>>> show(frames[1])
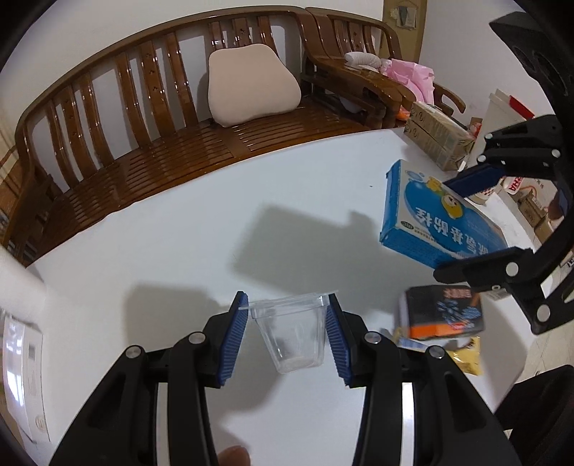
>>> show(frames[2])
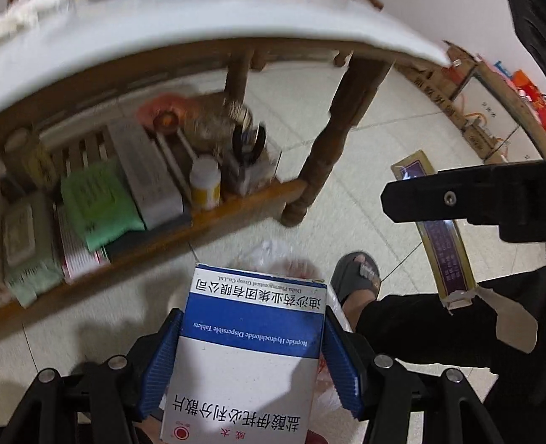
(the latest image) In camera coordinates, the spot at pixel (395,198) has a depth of 4.1in.
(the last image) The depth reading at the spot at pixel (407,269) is 27.4in.
